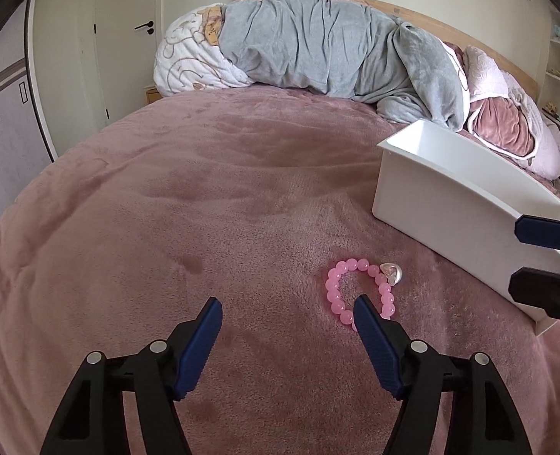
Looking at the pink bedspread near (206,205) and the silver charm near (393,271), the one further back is the pink bedspread.
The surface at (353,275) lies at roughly 215 millimetres from the camera.
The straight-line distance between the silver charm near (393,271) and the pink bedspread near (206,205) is 221 millimetres.
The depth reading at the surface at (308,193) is 313 millimetres.
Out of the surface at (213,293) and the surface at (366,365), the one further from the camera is the surface at (213,293).
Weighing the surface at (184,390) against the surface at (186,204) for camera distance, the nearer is the surface at (184,390).
